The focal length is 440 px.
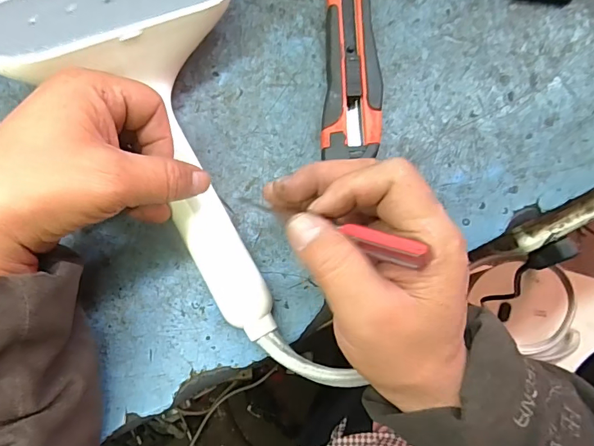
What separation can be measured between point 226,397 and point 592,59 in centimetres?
93.2

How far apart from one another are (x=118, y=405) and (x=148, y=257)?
103mm

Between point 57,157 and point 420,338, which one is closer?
point 57,157

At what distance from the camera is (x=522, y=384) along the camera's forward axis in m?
0.242

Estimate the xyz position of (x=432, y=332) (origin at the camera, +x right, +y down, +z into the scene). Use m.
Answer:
(0.063, 0.054, 0.221)

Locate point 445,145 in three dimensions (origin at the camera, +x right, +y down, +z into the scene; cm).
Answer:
(9.8, -5.1, 32.7)

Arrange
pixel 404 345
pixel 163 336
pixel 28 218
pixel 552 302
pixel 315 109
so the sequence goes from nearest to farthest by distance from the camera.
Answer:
pixel 28 218 < pixel 404 345 < pixel 163 336 < pixel 315 109 < pixel 552 302

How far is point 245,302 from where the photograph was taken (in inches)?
10.76

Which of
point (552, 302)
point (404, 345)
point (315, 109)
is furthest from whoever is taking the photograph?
point (552, 302)

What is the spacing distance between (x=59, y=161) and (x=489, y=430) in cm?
24.7

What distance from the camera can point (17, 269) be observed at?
20.0cm

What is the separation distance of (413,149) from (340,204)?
119 mm

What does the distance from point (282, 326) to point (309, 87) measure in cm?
17.2

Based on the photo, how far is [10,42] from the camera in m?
0.240

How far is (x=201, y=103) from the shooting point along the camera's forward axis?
1.073 feet

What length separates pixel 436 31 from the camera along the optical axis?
0.346 meters

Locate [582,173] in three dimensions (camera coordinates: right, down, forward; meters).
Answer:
(0.183, -0.030, 0.326)

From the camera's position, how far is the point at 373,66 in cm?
32.2

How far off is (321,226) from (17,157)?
0.485 ft

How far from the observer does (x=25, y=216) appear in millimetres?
187

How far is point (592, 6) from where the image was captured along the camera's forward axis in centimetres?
35.6

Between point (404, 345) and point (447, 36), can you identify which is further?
point (447, 36)
